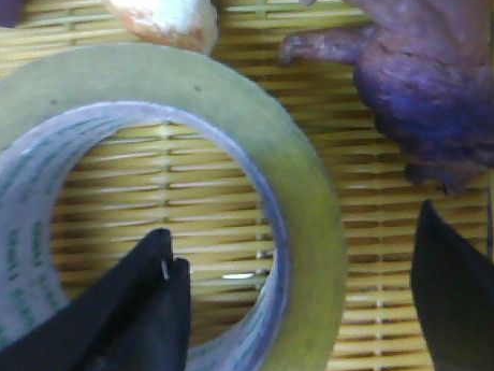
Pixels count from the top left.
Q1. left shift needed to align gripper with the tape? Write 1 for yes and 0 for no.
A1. 1

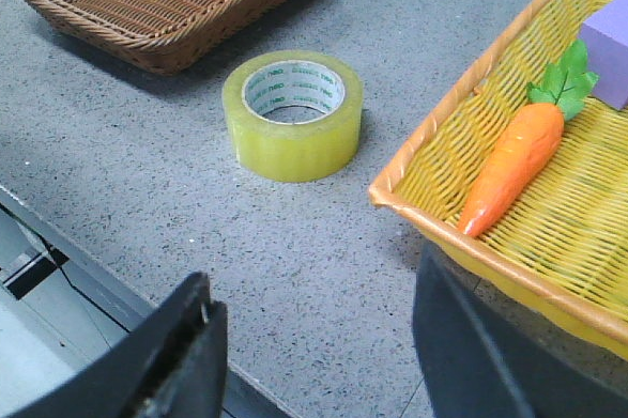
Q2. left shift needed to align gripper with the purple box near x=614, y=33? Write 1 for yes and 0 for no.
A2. 0

